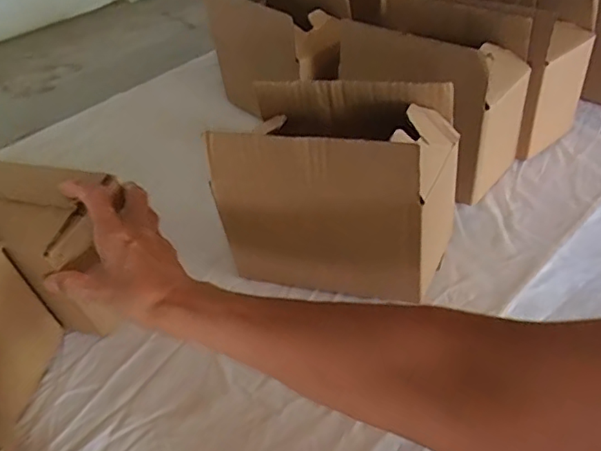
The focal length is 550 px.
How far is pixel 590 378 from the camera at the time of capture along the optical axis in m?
0.227

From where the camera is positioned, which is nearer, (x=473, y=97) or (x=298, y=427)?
(x=298, y=427)

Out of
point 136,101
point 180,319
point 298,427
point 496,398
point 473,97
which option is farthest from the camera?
point 136,101

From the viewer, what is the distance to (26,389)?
452 mm

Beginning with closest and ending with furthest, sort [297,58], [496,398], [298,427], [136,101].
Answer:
[496,398]
[298,427]
[297,58]
[136,101]

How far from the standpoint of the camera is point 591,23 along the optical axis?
2.002 ft

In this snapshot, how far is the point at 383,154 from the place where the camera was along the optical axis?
38.4cm

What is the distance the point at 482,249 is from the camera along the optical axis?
0.538 m

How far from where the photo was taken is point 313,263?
1.566 feet

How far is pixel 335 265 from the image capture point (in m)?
0.472

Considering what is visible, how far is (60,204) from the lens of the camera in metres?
0.445

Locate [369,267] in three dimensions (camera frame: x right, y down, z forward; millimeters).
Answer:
(58, 35, 462)

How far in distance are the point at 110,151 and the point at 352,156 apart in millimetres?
597

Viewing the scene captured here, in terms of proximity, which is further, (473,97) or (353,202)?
(473,97)

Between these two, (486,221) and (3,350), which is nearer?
(3,350)

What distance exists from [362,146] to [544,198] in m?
0.296

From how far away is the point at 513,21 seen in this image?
54.7cm

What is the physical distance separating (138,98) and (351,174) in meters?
0.565

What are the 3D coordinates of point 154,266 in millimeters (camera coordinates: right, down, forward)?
(-106, 30, 399)

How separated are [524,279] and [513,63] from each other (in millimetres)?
224

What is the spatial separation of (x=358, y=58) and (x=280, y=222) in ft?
0.781

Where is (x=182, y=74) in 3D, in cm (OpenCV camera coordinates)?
(-18.2, -23.4, 84.8)

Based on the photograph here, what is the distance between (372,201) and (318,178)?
4.4 centimetres
